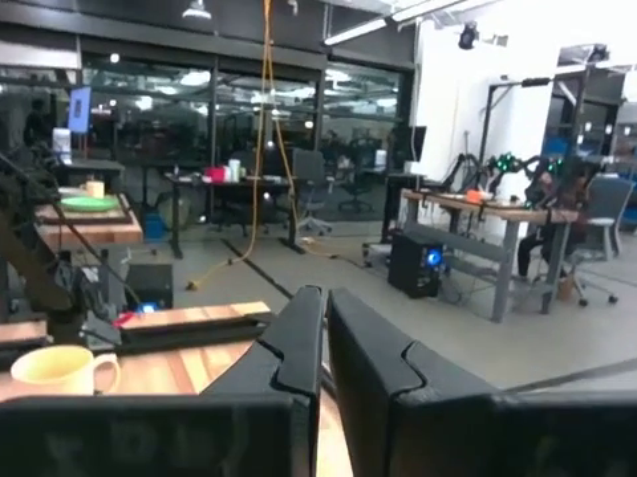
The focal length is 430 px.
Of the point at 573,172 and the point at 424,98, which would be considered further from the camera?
the point at 424,98

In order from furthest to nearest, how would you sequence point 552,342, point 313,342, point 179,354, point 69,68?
point 69,68 → point 552,342 → point 179,354 → point 313,342

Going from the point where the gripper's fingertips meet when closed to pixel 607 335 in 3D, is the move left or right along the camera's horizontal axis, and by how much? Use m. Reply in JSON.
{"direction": "right", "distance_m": 2.037}

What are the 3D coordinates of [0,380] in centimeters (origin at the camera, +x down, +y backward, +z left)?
(20.8, -59.6, 46.3)

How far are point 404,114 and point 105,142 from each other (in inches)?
141.72

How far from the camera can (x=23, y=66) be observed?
4101 millimetres

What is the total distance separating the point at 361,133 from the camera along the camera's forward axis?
5.452 meters

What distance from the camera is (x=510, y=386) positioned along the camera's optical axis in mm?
2393

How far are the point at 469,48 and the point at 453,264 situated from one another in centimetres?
281.7

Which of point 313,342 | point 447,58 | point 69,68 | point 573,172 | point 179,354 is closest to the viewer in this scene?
point 313,342

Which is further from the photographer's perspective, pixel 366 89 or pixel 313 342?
pixel 366 89

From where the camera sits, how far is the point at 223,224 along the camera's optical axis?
4993 mm

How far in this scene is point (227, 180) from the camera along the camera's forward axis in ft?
13.637

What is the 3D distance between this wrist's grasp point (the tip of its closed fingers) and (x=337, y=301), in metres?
0.015

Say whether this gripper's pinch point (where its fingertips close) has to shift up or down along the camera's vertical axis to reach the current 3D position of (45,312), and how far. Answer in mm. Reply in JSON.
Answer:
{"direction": "down", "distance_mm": 96}

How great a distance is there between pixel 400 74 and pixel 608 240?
3091 mm

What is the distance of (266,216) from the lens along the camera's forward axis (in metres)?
5.094

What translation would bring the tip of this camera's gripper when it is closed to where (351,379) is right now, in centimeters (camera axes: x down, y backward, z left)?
(0.8, 2.9, -0.2)

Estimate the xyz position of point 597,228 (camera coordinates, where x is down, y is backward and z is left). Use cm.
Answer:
(-7.9, -352.4, -219.3)

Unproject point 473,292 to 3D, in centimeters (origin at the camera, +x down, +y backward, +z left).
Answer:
(44.2, -365.0, -126.7)

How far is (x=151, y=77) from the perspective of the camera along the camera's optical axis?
4.629 metres

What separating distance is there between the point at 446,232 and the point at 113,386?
334.4 cm

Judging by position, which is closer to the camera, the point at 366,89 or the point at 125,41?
the point at 125,41

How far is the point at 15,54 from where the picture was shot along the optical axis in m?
4.064

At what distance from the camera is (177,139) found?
189.88 inches

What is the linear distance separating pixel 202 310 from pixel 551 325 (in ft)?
10.228

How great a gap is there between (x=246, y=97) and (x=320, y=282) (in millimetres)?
2515
